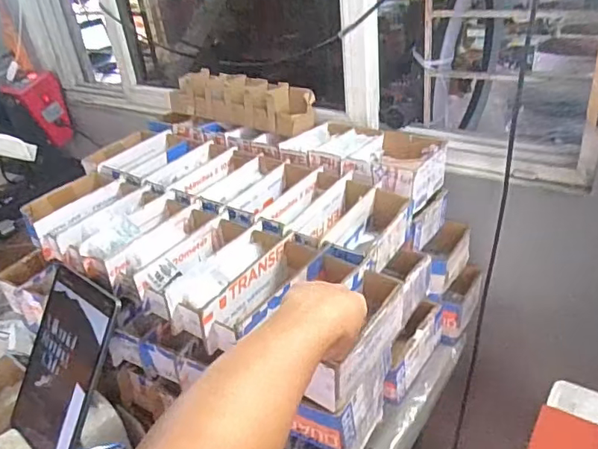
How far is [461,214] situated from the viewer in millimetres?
988

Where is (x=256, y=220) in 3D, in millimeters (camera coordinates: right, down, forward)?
(-61, -6, 749)

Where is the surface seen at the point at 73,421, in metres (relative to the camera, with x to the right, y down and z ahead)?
(-0.295, 0.257, 0.675)

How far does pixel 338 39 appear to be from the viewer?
38.30 inches

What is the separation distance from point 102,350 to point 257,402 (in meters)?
0.41

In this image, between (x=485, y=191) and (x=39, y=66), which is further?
(x=39, y=66)

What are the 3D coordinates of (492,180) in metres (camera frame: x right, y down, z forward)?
(0.347, -0.078, 0.924)

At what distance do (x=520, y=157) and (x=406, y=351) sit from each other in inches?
16.41

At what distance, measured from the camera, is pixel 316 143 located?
0.97 meters

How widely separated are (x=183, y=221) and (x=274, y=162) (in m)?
0.23

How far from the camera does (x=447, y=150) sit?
94.0 centimetres

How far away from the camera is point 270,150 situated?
96.5 cm

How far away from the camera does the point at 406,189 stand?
2.754 feet

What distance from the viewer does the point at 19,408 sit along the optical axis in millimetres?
779

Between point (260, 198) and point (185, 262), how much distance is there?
0.639 feet

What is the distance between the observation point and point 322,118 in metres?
1.06

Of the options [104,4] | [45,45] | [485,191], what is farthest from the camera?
[45,45]

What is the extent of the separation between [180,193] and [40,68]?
3.390 ft

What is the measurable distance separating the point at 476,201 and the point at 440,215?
3.27 inches

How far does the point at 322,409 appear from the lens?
551 mm

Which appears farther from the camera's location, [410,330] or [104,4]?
[104,4]

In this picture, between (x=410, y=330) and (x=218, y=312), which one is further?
(x=410, y=330)

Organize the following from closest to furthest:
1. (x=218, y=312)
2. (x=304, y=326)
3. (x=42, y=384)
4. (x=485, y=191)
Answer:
(x=304, y=326)
(x=218, y=312)
(x=42, y=384)
(x=485, y=191)
